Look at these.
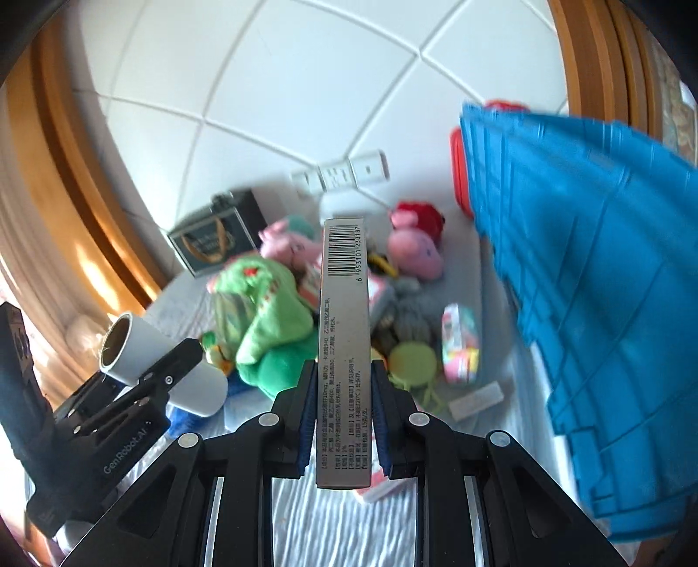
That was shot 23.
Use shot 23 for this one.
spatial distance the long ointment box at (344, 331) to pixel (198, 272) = 0.652 metres
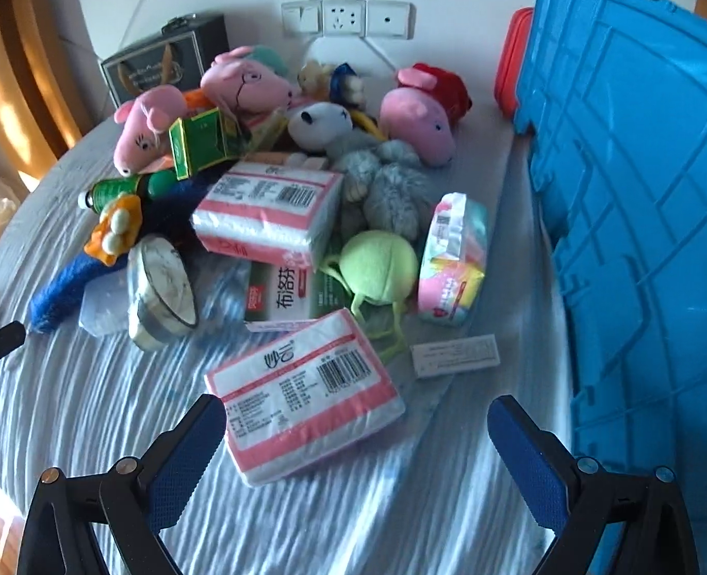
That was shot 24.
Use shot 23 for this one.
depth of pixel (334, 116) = 0.591 metres
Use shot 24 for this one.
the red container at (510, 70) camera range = 0.431 metres
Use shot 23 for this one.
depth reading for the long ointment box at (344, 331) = 0.115 metres
